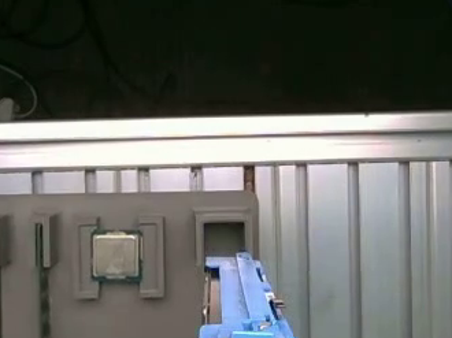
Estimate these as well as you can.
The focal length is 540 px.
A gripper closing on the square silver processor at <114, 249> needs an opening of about 3.4 cm.
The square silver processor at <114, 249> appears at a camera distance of 38.8 cm.
